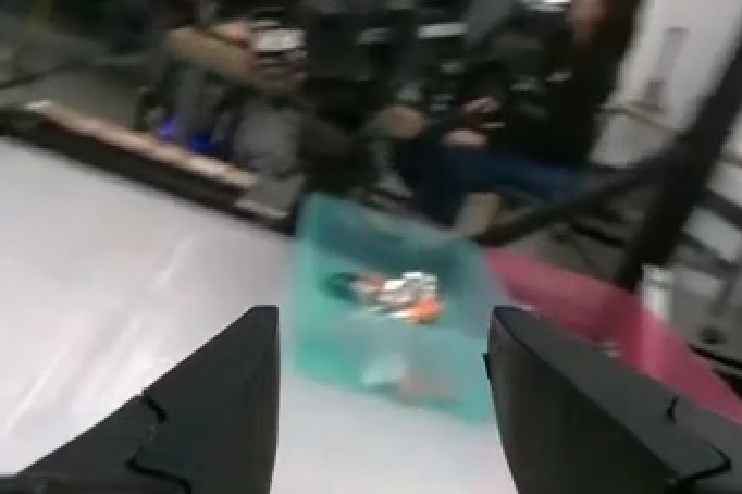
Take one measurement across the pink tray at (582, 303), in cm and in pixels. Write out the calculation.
True size ≈ 26.6 cm
Edge pixels: (494, 250), (732, 389)
Size in the image = √((732 - 494)² + (389 - 250)²) = 276 px
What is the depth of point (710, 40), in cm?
487.8
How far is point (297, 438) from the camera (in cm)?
44.5
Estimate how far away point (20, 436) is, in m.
0.369
